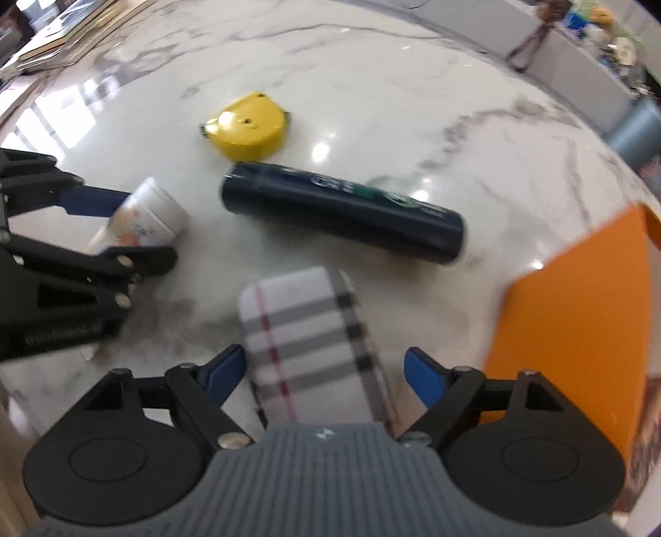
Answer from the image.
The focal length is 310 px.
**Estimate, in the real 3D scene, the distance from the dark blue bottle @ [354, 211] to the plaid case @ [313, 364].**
7.7 cm

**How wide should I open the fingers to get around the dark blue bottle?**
2.9 cm

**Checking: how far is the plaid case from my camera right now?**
13.3 cm

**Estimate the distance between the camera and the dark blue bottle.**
15.3 cm

